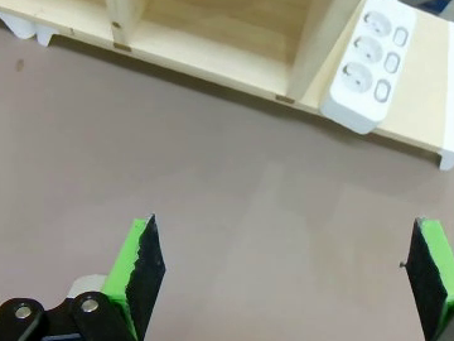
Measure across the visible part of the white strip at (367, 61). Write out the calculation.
True span ≈ 6.8 cm
Opposite edges: (344, 51), (398, 74)
Span in pixels = sqrt((398 - 344)^2 + (74 - 51)^2) = 59 px
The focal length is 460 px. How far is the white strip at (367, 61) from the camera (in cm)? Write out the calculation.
Depth = focal length * true span / span in pixels = 460 * 6.8 / 59 = 53.0 cm
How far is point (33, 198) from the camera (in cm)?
46.2
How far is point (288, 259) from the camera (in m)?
0.491
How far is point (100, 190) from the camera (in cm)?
48.3
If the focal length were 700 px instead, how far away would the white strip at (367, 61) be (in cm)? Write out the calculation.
Depth = focal length * true span / span in pixels = 700 * 6.8 / 59 = 80.7 cm
